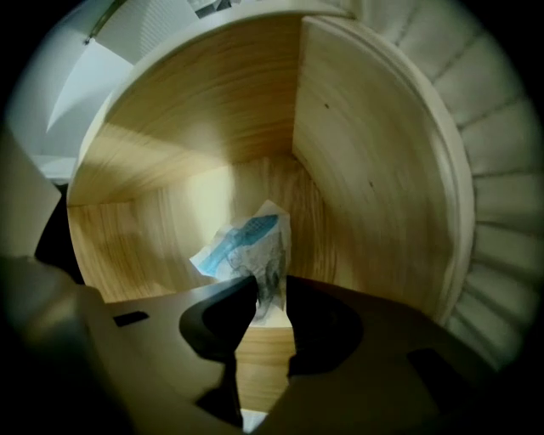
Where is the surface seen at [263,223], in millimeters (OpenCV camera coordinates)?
(-6, 6, 103)

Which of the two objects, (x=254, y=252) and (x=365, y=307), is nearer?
(x=365, y=307)

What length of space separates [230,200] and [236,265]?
61 millimetres

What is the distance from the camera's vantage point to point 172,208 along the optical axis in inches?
4.99

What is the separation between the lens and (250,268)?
0.095 meters

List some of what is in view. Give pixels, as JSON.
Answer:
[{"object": "drawer", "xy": [212, 111]}]

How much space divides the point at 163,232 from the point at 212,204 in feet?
0.265

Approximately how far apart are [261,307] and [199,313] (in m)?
0.065

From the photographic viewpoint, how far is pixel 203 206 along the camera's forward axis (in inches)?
4.85

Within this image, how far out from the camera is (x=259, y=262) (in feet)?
0.314

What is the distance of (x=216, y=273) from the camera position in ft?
0.345

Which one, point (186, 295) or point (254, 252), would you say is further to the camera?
point (254, 252)

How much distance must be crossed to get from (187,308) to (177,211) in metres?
0.116

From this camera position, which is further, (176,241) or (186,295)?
(176,241)

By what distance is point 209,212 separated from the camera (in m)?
0.123

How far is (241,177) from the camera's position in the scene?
0.118m

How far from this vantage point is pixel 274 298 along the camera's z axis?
9.4 centimetres

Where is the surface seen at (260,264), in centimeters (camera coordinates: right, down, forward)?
(-0.8, 3.7, 9.5)
